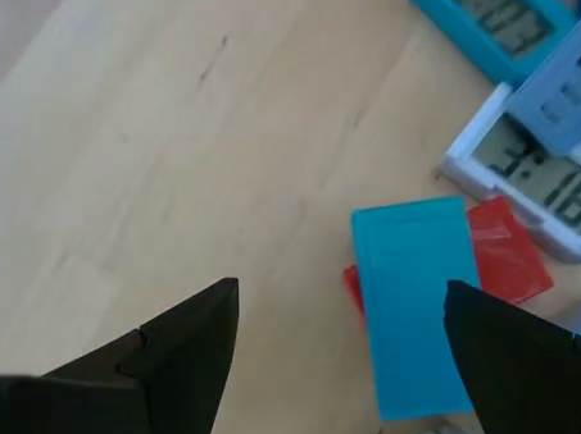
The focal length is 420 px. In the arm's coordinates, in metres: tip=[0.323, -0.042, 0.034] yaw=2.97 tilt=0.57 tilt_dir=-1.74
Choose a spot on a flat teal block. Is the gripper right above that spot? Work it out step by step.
Flat teal block: at (413, 304)
Spot straight below the gripper: (329, 302)
Error right in the image ≈ 0.023 m
Error up in the image ≈ -0.002 m
Image right, in the arm's axes = (cos(yaw), sin(yaw)) = (cos(2.97), sin(2.97)) = (-0.985, 0.171)
Image up, in the arm's axes = (-sin(yaw), cos(yaw)) = (-0.171, -0.985)
Move = error right × image right + error up × image up = 0.023 × (-0.985, 0.171) + (-0.002) × (-0.171, -0.985) = (-0.022, 0.006) m
New position = tip + move = (0.323, -0.042) + (-0.022, 0.006) = (0.301, -0.036) m
Length of the move = √((-0.022)² + 0.006²) = 0.023 m
Lined up (within 0.02 m)? 0.023 ≥ 0.02, so no
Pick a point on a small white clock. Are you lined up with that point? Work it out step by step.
Small white clock: at (541, 182)
Spot straight below the gripper: (329, 302)
Error right in the image ≈ 0.073 m
Error up in the image ≈ 0.040 m
Image right, in the arm's axes = (cos(yaw), sin(yaw)) = (cos(2.97), sin(2.97)) = (-0.985, 0.171)
Image up, in the arm's axes = (-sin(yaw), cos(yaw)) = (-0.171, -0.985)
Move = error right × image right + error up × image up = 0.073 × (-0.985, 0.171) + 0.040 × (-0.171, -0.985) = (-0.079, -0.027) m
New position = tip + move = (0.323, -0.042) + (-0.079, -0.027) = (0.244, -0.069) m
Length of the move = √((-0.079)² + (-0.027)²) = 0.083 m
Lined up (within 0.02 m)? 0.083 ≥ 0.02, so no
